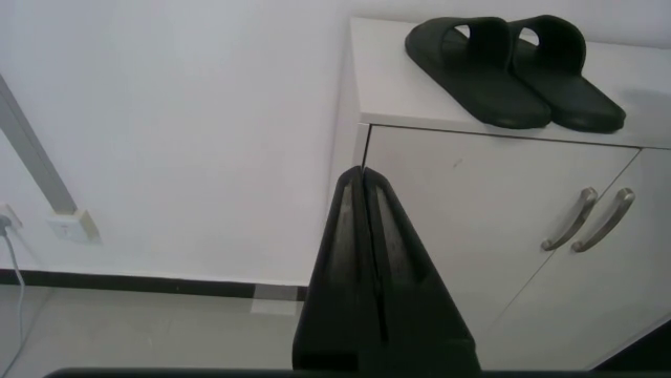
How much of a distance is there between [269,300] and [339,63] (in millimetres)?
605

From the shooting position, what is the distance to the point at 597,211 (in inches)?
12.74

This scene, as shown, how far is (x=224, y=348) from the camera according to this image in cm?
76.9

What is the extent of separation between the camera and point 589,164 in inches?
11.22

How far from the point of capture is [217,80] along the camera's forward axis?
50.2 cm

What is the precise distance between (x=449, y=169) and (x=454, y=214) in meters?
0.057

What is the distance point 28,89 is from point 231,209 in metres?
0.351

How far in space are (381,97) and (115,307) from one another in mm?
834

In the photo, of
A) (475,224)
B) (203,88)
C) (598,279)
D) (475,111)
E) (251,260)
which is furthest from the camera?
(251,260)

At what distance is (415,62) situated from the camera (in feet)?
1.070

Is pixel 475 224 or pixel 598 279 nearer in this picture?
pixel 475 224

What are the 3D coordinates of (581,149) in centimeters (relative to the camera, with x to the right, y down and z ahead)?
(20.2, -3.3, 27.5)

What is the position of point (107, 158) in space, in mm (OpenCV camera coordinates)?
(-384, -56, 585)

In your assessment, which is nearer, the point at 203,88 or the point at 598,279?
the point at 598,279

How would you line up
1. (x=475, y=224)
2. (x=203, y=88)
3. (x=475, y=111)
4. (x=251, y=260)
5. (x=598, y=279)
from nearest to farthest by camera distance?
(x=475, y=111)
(x=475, y=224)
(x=598, y=279)
(x=203, y=88)
(x=251, y=260)

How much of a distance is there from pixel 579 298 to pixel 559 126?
0.285 m

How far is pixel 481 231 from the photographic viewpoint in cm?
33.7

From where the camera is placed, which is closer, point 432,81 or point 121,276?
point 432,81

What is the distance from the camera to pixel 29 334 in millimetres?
742

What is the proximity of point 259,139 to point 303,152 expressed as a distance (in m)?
0.075

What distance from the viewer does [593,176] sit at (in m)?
0.295

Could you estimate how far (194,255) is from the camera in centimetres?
75.2

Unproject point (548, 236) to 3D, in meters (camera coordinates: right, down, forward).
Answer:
(0.220, 0.046, 0.346)
